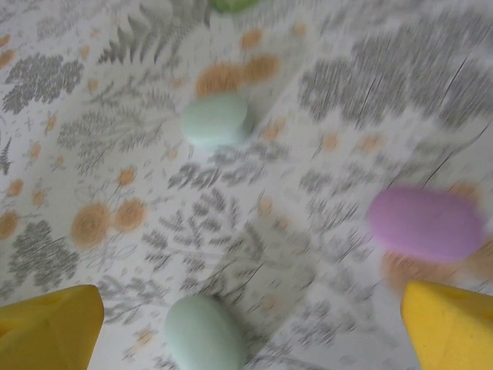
Estimate the distance from the fingertips to the fern-printed desk cloth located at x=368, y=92. Use a full sentence.
Right now, the fern-printed desk cloth is 199 millimetres from the gripper tips.
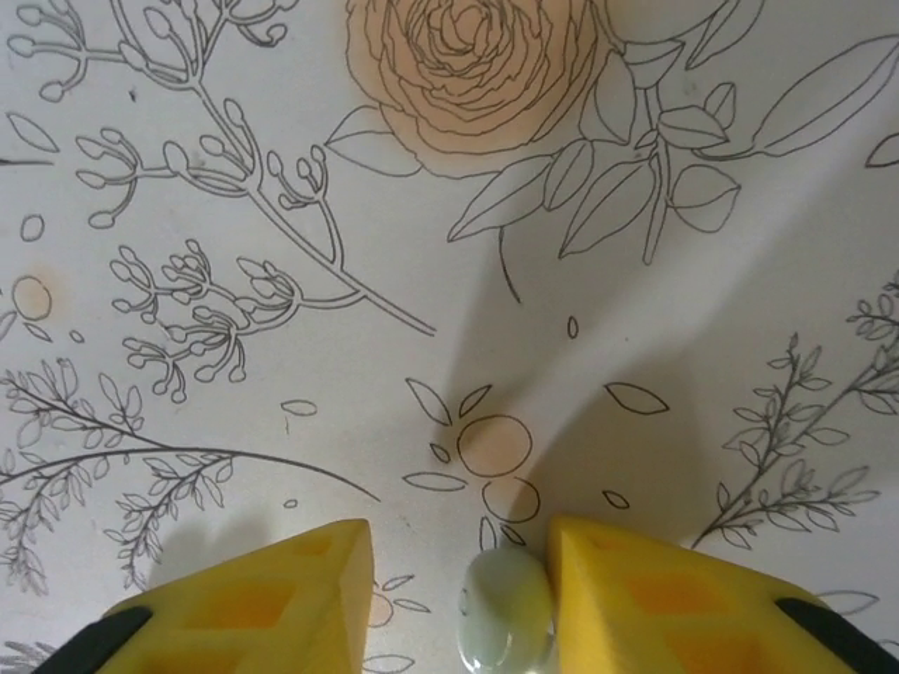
Estimate the distance from the fingertips to the tiny mint-green plastic earbud. Use a full sentence.
Right now, the tiny mint-green plastic earbud is 11 millimetres from the gripper tips.
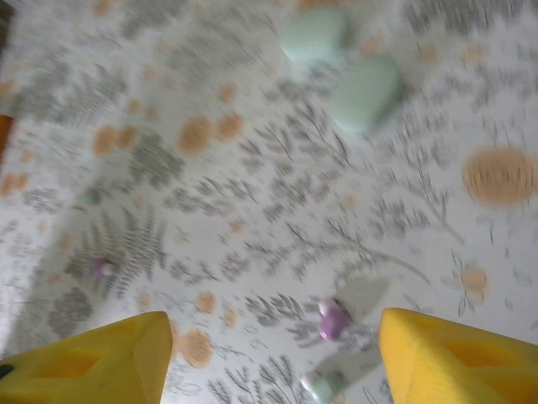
Estimate the distance from the fingertips to the pink-purple earbud located at x=334, y=316. Use a full sentence.
Right now, the pink-purple earbud located at x=334, y=316 is 137 millimetres from the gripper tips.
